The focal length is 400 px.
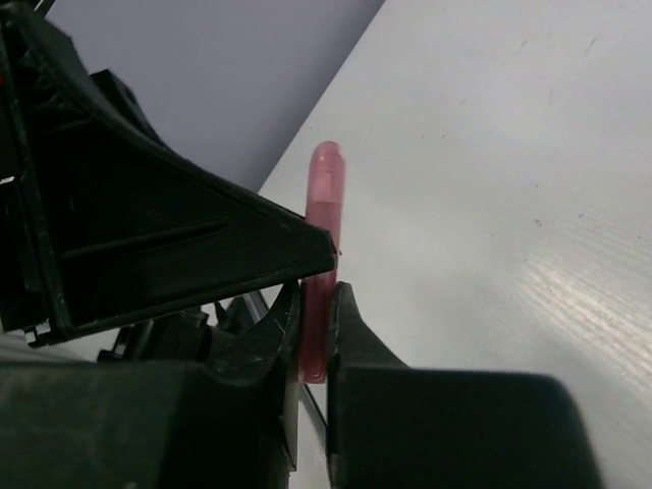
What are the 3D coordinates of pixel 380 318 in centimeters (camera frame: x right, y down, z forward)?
(4.0, 6.8, 35.3)

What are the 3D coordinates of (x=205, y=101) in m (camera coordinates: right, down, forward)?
(-0.195, -0.211, 0.598)

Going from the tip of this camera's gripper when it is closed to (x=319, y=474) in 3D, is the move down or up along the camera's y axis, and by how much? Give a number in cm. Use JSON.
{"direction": "down", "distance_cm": 2.6}

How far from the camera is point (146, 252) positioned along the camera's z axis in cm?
12.2

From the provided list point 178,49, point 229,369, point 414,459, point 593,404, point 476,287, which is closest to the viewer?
point 414,459

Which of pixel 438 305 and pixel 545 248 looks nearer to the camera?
pixel 545 248

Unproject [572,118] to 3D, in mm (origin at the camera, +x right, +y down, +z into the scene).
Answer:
(177, -92, 296)

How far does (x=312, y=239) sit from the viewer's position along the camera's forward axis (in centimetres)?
12.8

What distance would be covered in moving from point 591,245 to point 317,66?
51.9 cm

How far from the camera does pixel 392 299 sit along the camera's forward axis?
352 millimetres

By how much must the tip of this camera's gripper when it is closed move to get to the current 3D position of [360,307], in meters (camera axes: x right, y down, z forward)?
(0.029, 0.043, 0.228)

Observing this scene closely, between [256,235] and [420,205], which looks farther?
[420,205]

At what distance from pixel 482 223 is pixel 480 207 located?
0.016m

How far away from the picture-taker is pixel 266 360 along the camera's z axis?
0.255 feet

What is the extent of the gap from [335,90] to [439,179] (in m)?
0.296

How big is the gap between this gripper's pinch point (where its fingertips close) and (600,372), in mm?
178

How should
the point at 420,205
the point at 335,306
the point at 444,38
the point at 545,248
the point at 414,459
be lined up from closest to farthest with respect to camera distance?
the point at 414,459, the point at 335,306, the point at 545,248, the point at 420,205, the point at 444,38

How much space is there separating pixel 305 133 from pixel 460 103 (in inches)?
10.92

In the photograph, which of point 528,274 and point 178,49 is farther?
point 178,49

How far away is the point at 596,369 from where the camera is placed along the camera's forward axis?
223mm

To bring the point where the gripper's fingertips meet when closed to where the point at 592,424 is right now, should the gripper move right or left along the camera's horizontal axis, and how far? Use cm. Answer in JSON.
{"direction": "right", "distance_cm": 14.5}

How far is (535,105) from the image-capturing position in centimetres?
32.4

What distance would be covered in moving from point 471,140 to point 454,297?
149 mm

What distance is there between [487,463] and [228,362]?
0.186 ft

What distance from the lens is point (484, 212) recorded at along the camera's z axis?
12.58 inches

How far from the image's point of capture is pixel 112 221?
0.121 meters

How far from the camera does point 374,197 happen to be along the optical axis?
0.427 metres
